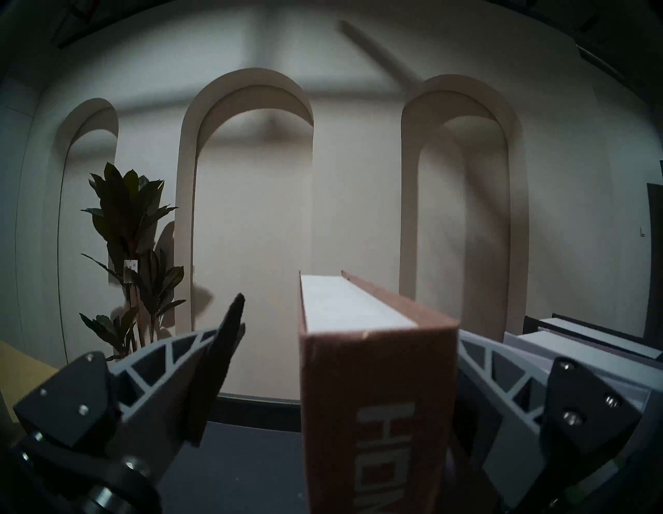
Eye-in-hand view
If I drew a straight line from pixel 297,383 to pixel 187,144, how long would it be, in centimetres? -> The distance is about 166 cm.
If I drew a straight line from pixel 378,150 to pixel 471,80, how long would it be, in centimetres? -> The distance is about 79 cm.
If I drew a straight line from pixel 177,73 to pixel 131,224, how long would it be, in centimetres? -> The distance is about 101 cm.
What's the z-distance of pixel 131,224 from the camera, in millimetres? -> Roughly 1212 mm.
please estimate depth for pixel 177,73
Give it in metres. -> I'd say 1.37 m.
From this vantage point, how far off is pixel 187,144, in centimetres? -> 145 cm, roughly.
